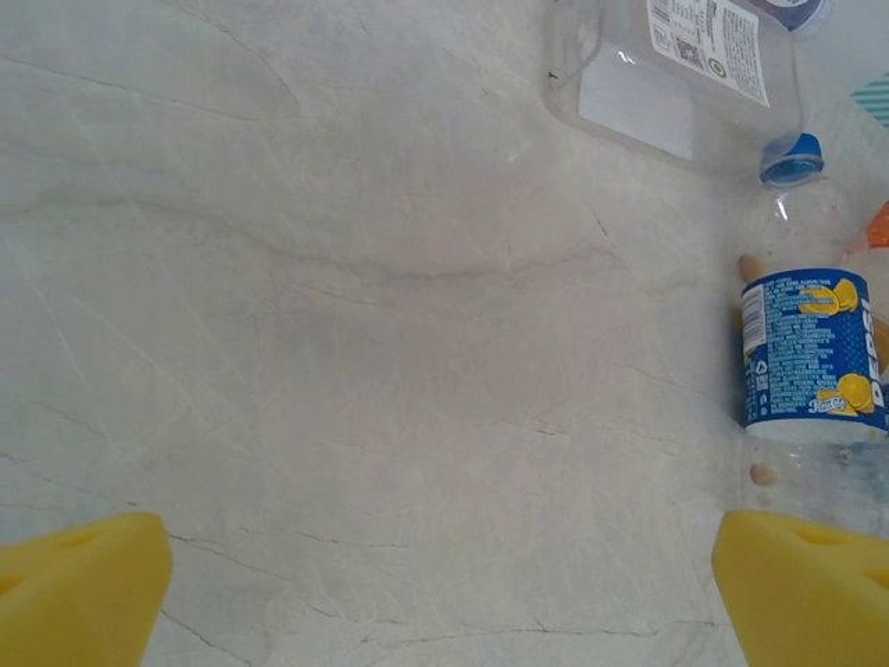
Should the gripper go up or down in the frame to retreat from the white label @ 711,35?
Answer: down
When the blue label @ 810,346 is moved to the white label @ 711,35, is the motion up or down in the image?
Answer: up
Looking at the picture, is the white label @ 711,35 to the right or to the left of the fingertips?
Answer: right
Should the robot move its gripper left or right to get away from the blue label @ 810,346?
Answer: left
